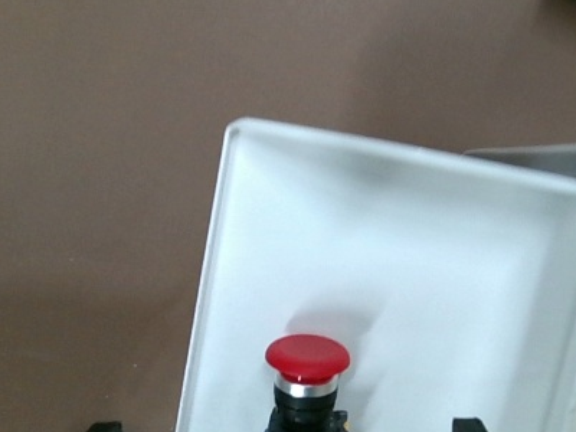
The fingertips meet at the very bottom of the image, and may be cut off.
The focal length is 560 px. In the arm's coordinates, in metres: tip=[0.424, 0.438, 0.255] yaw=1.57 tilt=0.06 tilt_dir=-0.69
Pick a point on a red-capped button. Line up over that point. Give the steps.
Red-capped button: at (310, 360)
Where the gripper would land: (308, 314)
Error right in the image ~ 0.003 m
Error up in the image ~ -0.010 m
Image right, in the arm's axes = (cos(yaw), sin(yaw)) = (cos(1.57), sin(1.57)) = (0.001, 1.000)
Image up, in the arm's axes = (-sin(yaw), cos(yaw)) = (-1.000, 0.001)
Move = error right * image right + error up * image up = 0.003 * (0.001, 1.000) + (-0.010) * (-1.000, 0.001) = (0.010, 0.003) m
New position = tip + move = (0.424, 0.438) + (0.010, 0.003) = (0.434, 0.441) m
Distance to move = sqrt(0.010**2 + 0.003**2) = 0.010 m
Lined up already (within 0.02 m)? 0.010 < 0.02, so yes
